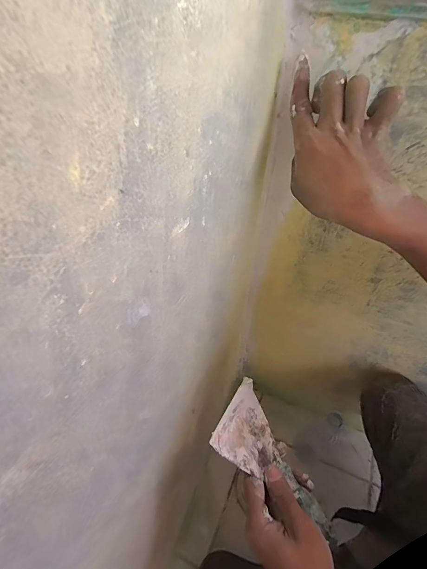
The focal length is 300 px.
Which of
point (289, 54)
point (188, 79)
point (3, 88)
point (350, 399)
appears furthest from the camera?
point (350, 399)

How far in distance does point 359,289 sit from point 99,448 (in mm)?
446

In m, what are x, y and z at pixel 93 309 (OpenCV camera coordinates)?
(-0.054, 0.011, 0.137)

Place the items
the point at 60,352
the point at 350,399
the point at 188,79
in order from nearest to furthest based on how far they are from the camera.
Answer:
1. the point at 60,352
2. the point at 188,79
3. the point at 350,399

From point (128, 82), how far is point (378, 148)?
252mm

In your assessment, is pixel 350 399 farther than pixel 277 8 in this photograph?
Yes

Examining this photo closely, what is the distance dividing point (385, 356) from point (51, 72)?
25.34 inches

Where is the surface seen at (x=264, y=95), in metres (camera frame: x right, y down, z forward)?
(0.050, -0.185, 0.296)

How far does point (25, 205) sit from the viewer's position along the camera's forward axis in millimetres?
90

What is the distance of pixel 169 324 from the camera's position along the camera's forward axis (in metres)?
0.236

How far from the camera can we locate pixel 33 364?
0.112m

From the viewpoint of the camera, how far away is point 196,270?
0.843ft

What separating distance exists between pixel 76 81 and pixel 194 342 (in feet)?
0.865

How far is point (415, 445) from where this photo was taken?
1.592ft

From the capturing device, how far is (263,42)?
243 mm

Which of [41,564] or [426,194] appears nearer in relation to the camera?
[41,564]

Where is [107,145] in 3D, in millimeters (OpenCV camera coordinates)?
(-40, -53, 115)

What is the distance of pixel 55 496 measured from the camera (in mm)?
153

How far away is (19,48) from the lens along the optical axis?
0.075 m

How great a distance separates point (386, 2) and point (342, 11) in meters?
0.037

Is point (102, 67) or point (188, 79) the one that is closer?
point (102, 67)

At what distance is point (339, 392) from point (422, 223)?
0.592 m

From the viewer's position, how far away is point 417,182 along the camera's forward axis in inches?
13.89
